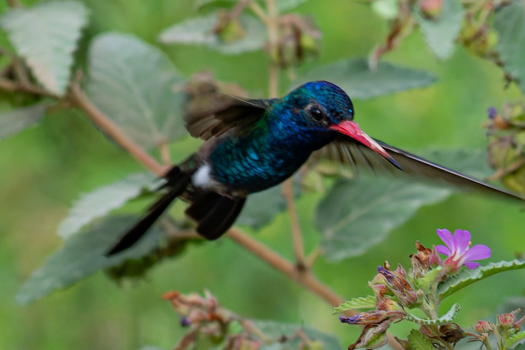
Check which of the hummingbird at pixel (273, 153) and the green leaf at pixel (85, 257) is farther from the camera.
the green leaf
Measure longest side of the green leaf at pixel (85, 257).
4.3 cm
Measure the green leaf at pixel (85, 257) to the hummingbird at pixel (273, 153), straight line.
7.5 cm
